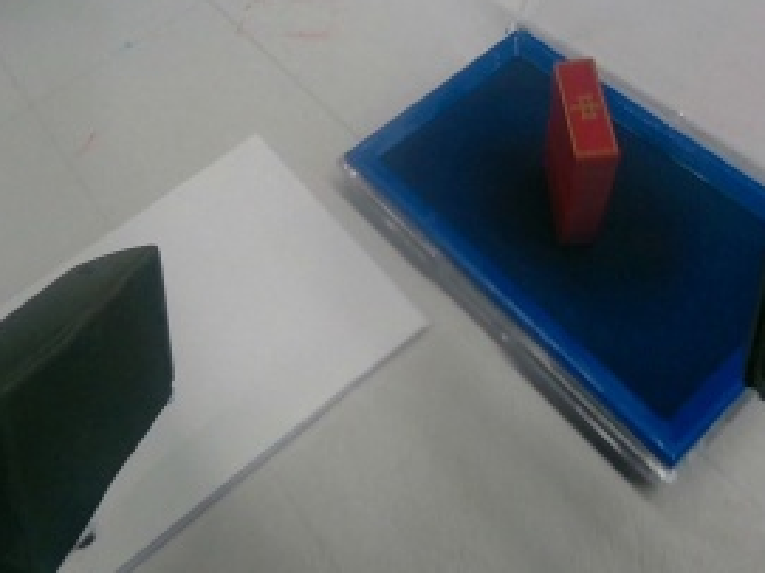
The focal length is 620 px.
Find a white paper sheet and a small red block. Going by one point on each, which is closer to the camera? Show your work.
White paper sheet: pixel (289, 314), depth ≈ 19.7 cm
Small red block: pixel (582, 139), depth ≈ 14.5 cm
Depths: 14.5 < 19.7
Closer: small red block
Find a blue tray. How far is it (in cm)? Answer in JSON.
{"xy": [628, 311], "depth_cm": 16.7}
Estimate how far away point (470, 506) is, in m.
0.162
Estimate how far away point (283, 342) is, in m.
0.192
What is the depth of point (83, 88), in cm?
26.5
